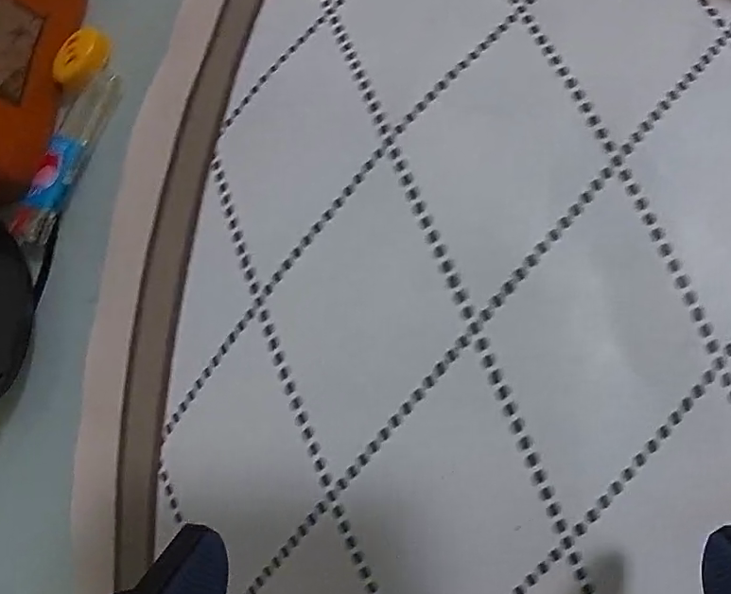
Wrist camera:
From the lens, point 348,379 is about 0.168m away.
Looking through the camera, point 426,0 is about 0.183m away.
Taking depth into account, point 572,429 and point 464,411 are 0.030m apart.
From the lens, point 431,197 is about 0.169m away.
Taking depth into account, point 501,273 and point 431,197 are 0.031m apart.
